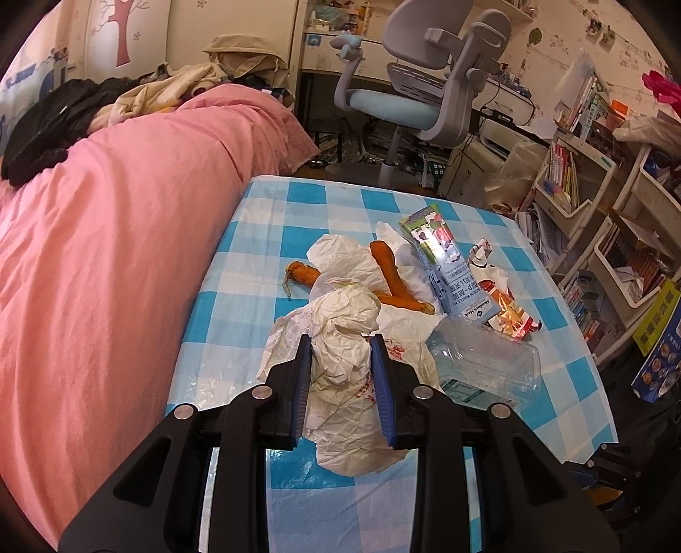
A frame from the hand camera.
Checking the point at (326, 476) against the point at (467, 124), the farther from the camera turns out to be the point at (467, 124).
The scene depth at the point at (304, 72) is 90.7 cm.
The distance from the camera to the point at (262, 181) is 37.7 cm.
The point at (467, 124) lies at a distance from the point at (228, 389) of about 74.7 cm.
The segment joining the point at (262, 181) and the point at (334, 89) has a length of 140.5 cm.
Of the point at (228, 389) and the point at (334, 89), the camera is closer to the point at (228, 389).
The distance of the point at (304, 72) from the point at (326, 476) is about 131.0 cm.
The scene depth at the point at (219, 351) is 19.0 cm.
